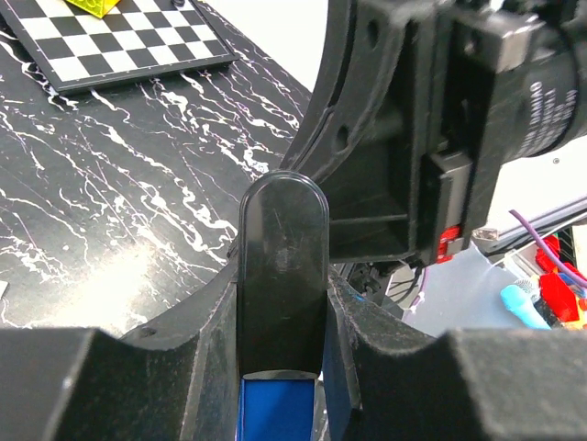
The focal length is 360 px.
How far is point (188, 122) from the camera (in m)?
0.554
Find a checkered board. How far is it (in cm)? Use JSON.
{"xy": [145, 39], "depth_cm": 55.9}
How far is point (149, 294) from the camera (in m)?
0.415
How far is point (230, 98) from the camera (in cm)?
62.2
